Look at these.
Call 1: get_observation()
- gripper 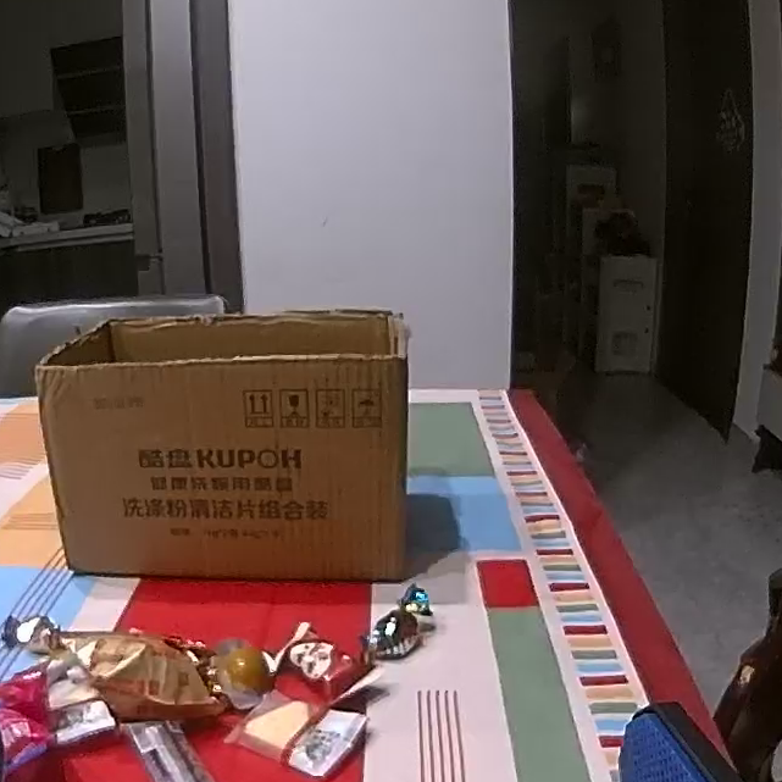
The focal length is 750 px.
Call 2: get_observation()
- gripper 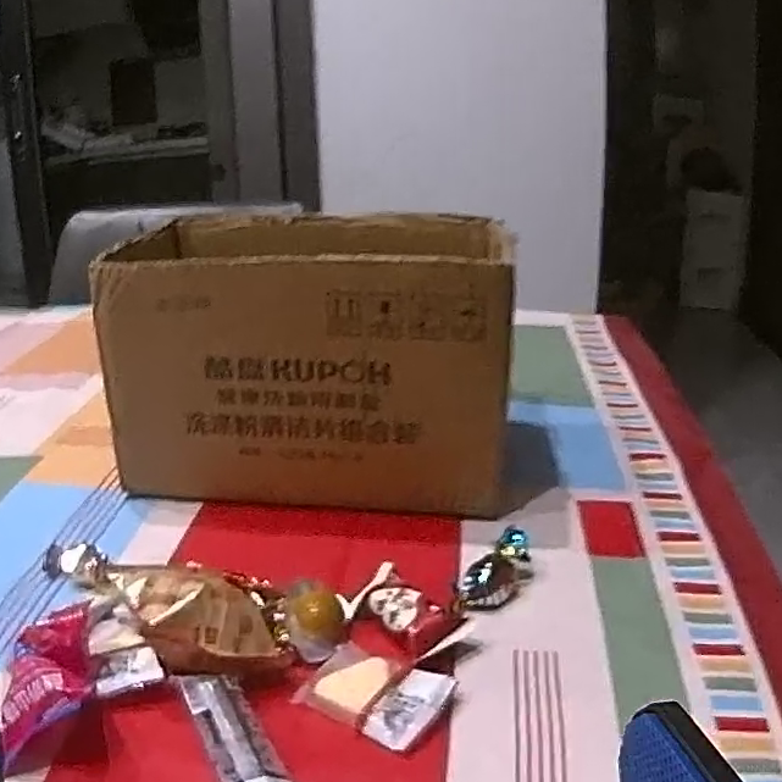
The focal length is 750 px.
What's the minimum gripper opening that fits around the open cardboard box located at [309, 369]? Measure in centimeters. roughly 23.1 centimeters
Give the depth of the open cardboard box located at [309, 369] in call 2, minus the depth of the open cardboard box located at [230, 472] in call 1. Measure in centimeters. -6.3 centimeters
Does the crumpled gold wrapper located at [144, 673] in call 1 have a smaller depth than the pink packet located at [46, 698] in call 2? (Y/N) N
